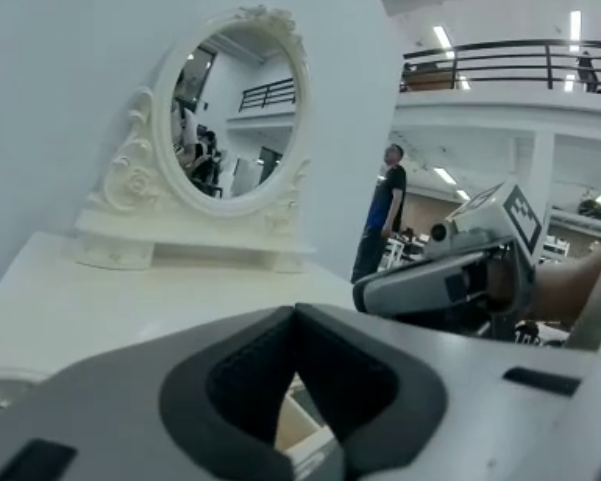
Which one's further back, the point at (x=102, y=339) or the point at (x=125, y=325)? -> point at (x=125, y=325)
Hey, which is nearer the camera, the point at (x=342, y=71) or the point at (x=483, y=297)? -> point at (x=483, y=297)
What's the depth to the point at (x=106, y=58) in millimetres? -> 362
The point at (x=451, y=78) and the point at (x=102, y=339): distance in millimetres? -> 3617
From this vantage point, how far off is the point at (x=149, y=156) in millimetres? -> 506
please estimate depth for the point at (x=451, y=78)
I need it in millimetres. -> 2224
